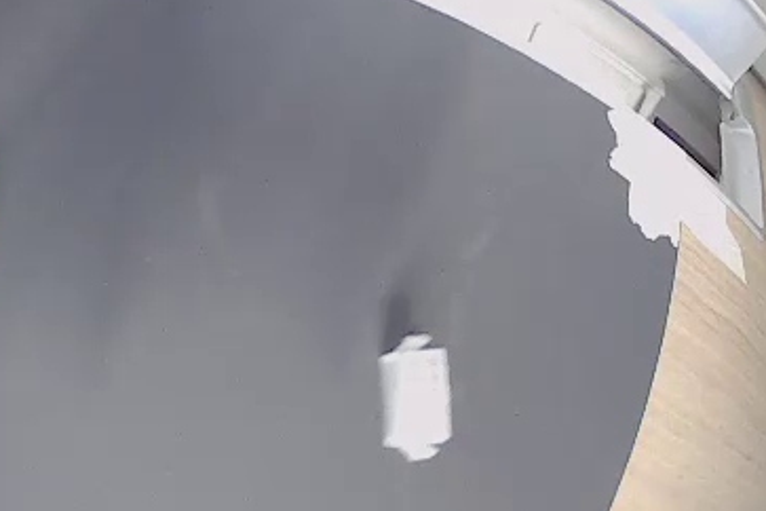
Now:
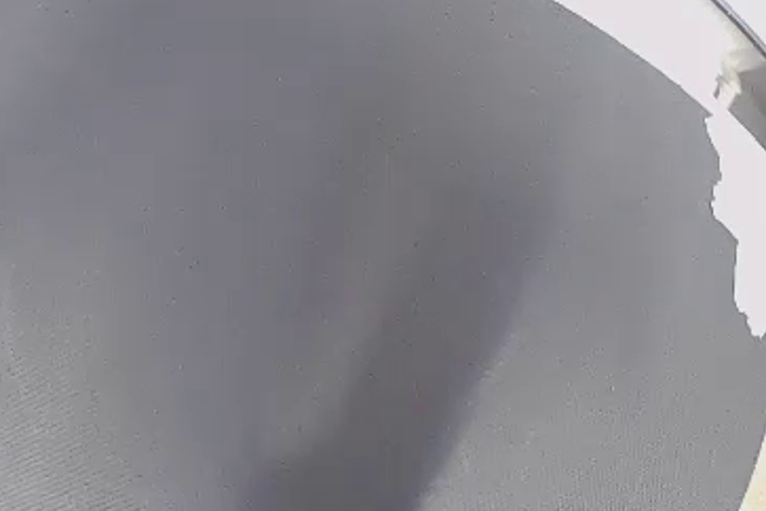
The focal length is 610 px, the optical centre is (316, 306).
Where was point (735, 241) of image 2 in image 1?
[627, 182]
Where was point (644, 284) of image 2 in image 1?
[565, 202]
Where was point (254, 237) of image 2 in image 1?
[363, 170]
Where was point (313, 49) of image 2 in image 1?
[383, 77]
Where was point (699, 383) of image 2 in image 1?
[608, 260]
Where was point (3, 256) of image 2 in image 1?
[210, 176]
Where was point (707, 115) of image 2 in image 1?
[610, 109]
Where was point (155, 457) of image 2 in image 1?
[315, 283]
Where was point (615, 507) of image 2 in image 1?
[564, 324]
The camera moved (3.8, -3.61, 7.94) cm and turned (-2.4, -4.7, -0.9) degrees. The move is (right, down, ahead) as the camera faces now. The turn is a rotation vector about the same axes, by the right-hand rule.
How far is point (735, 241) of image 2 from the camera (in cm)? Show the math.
In image 1: (627, 182)
Lens distortion: too large to triangulate
Estimated depth: about 9.4 cm
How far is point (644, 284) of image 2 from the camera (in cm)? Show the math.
In image 1: (565, 202)
Lens distortion: too large to triangulate
Estimated depth: about 9.2 cm
